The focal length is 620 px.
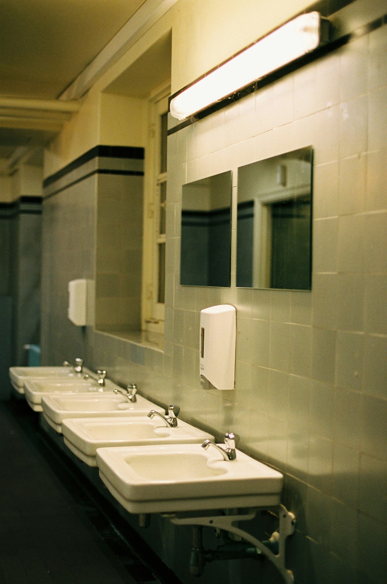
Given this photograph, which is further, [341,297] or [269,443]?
[269,443]

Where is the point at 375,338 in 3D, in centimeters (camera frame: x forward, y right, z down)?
(168, 49, 12)

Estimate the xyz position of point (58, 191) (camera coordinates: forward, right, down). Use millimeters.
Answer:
(5645, -1226, -912)

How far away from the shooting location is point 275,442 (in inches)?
84.7

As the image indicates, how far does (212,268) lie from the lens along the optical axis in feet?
8.70

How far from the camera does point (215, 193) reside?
2.62 m

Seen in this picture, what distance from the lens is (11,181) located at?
8242 millimetres

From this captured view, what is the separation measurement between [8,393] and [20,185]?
2.49 m

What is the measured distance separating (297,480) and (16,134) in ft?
15.2

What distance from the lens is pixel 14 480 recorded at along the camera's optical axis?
4.32 m

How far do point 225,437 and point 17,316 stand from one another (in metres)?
5.66

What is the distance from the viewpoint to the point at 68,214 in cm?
522

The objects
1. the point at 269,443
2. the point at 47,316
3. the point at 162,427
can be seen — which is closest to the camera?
the point at 269,443

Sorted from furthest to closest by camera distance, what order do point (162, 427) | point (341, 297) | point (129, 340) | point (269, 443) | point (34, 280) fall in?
point (34, 280), point (129, 340), point (162, 427), point (269, 443), point (341, 297)

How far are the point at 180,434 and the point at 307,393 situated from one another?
0.77 m

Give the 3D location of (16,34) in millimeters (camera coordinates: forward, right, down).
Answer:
(3695, -1053, -1529)

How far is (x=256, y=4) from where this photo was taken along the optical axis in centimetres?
229

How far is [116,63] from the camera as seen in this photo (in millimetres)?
3957

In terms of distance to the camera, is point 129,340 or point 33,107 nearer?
point 129,340

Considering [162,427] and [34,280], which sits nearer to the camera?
[162,427]

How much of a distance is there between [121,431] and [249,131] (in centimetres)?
139

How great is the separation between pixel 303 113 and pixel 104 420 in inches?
61.7

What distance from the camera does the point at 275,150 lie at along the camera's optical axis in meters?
2.17
